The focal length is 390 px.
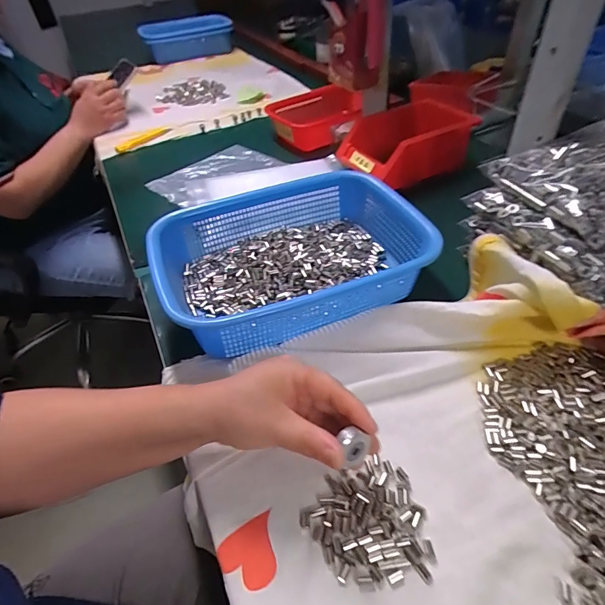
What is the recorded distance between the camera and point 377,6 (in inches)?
20.68

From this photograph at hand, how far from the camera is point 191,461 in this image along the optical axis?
328 millimetres

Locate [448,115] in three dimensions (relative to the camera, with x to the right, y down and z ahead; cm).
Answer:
(23.8, -30.5, 64.3)

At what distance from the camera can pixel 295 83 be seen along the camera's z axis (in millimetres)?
1131

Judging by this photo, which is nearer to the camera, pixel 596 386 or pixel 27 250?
pixel 596 386

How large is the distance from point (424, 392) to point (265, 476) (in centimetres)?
16.0

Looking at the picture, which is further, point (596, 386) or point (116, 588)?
point (116, 588)

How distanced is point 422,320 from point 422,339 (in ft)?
0.07

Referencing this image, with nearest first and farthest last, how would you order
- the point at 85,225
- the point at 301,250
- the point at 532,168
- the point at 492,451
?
1. the point at 492,451
2. the point at 532,168
3. the point at 301,250
4. the point at 85,225

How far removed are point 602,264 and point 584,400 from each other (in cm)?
11.6

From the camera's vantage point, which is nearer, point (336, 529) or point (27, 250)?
point (336, 529)

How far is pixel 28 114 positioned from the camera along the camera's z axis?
773mm

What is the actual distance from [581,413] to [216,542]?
308 millimetres

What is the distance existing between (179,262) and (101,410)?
230 mm

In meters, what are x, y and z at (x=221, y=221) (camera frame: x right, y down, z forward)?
(-0.101, -0.101, 0.492)

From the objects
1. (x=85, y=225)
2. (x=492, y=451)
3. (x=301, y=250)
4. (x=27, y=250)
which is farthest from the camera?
(x=85, y=225)

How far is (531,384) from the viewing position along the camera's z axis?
1.167 feet

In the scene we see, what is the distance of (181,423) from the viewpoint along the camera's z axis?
0.912 feet

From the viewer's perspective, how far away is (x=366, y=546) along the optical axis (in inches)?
10.87

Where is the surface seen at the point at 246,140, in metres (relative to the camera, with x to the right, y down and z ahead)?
(-0.121, -0.349, 0.851)

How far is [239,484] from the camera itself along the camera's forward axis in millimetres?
314

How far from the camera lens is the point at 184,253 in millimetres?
486

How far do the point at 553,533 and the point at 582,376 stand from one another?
0.14 metres
